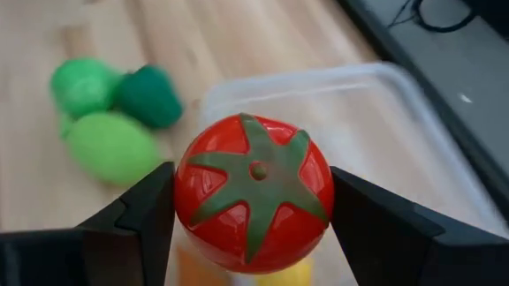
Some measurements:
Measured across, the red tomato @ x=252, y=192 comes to 49 millimetres.
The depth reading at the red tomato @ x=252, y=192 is 84 millimetres.
